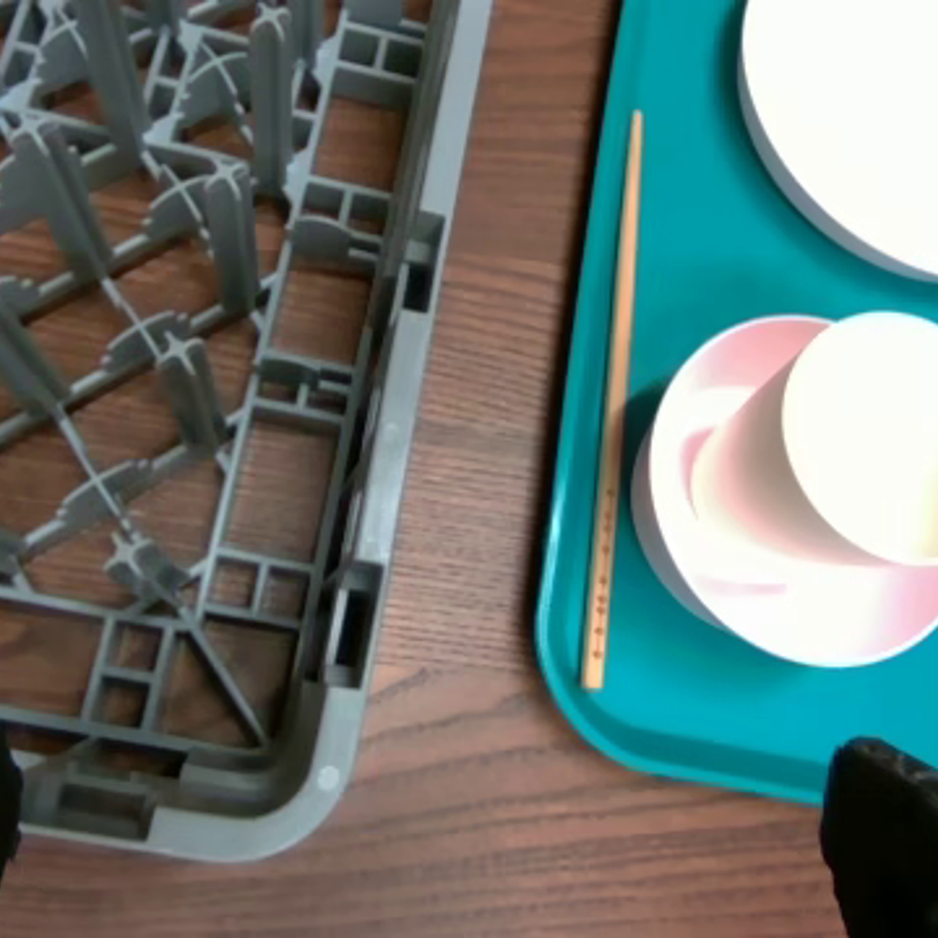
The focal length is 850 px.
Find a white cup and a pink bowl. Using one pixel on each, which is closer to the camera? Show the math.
White cup: pixel (858, 470), depth ≈ 23.9 cm
Pink bowl: pixel (842, 616), depth ≈ 28.6 cm
Depths: 23.9 < 28.6
Answer: white cup
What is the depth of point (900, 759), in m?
0.09
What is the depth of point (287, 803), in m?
0.18
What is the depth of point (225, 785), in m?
0.21
